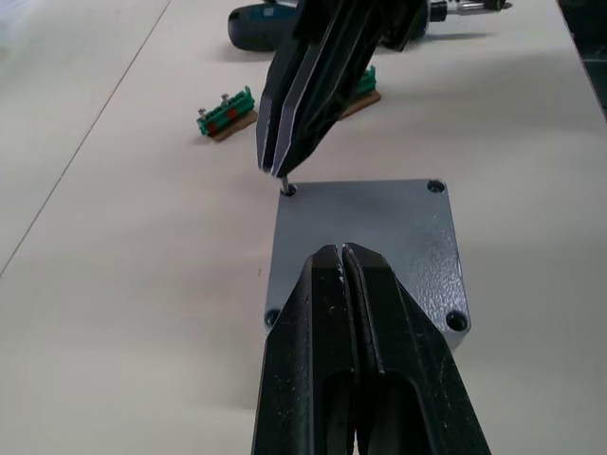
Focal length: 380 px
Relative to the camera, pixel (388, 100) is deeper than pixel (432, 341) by 22.6 centimetres.
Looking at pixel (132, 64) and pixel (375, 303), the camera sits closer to pixel (375, 303).
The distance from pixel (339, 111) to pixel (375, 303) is 10.8 centimetres.
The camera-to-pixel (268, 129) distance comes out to 15.7 centimetres.
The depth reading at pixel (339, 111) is 15.6 centimetres.
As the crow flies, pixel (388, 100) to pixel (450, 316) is 20.4 centimetres.
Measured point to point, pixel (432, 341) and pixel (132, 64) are 40.4 centimetres apart.
